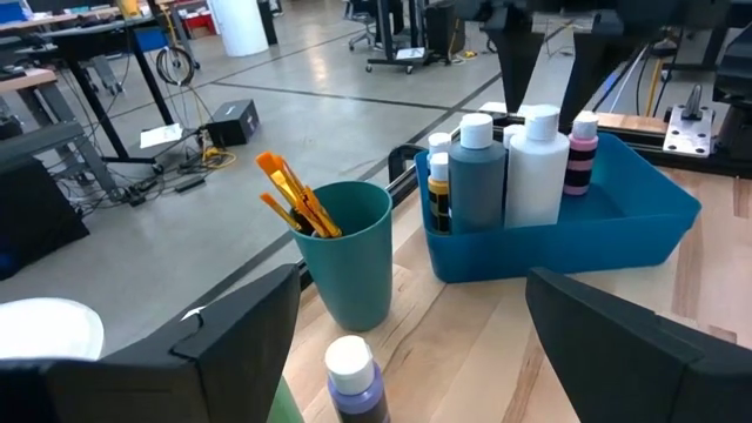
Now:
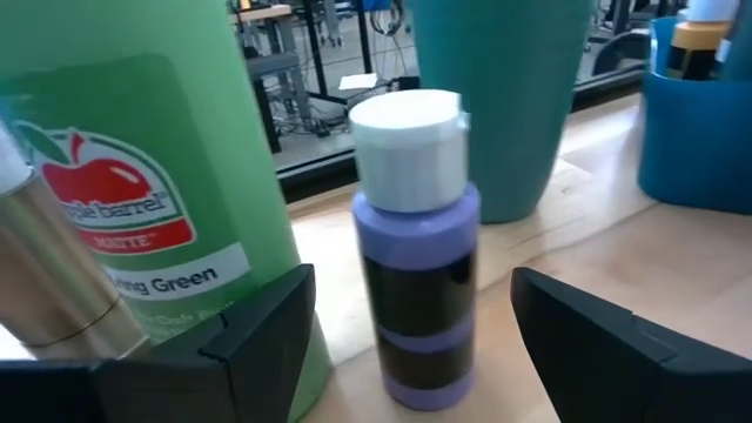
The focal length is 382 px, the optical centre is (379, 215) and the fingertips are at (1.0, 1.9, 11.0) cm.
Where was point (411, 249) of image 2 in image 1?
[360, 407]
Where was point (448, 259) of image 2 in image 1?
[372, 405]
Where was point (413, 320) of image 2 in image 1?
out of view
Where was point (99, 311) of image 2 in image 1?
out of view
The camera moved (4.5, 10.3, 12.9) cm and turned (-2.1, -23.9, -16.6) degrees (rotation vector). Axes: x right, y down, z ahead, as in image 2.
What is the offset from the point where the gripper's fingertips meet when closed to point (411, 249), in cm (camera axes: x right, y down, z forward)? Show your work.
In image 1: (360, 407)
Lens distortion: small
Corrected for the turn = (360, 407) rotated by (2.1, 23.9, 16.6) degrees = (467, 406)
Parallax in y = 406 − 249 = 157 px
Pixels from centre = 406 − 215 = 191 px
Depth = (focal length × move down − pixels from centre × move ahead) / parallax = (382 × 10.3 − 191 × 12.9) / 157 = (3934.6 − 2463.9) / 157 = 1470.7 / 157 = 9.4 cm
Right of the camera = (x − centre x) × depth / focal length = (411 − 379) × 9.4 / 382 = 0.8 cm
Down from the camera = (y − centre y) × depth / focal length = (249 − 215) × 9.4 / 382 = 0.8 cm
From the fingertips = (right, down, depth) − fingertips = (0.8, 0.8, 9.4) − (1.0, 1.9, 11.0) = (-0.2, -1.1, -1.6) cm
Would the fingertips close on that exact spot? maybe
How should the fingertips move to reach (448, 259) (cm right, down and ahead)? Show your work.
In image 1: (372, 405)
Lens distortion: small
Corrected for the turn = (372, 405) rotated by (2.1, 23.9, 16.6) degrees = (479, 410)
Parallax in y = 410 − 259 = 151 px
Pixels from centre = 410 − 215 = 195 px
Depth = (focal length × move down − pixels from centre × move ahead) / parallax = (382 × 10.3 − 195 × 12.9) / 151 = (3934.6 − 2515.5) / 151 = 1419.1 / 151 = 9.4 cm
Right of the camera = (x − centre x) × depth / focal length = (448 − 379) × 9.4 / 382 = 1.7 cm
Down from the camera = (y − centre y) × depth / focal length = (259 − 215) × 9.4 / 382 = 1.1 cm
From the fingertips = (right, down, depth) − fingertips = (1.7, 1.1, 9.4) − (1.0, 1.9, 11.0) = (0.7, -0.8, -1.6) cm
Would the fingertips close on that exact spot? maybe
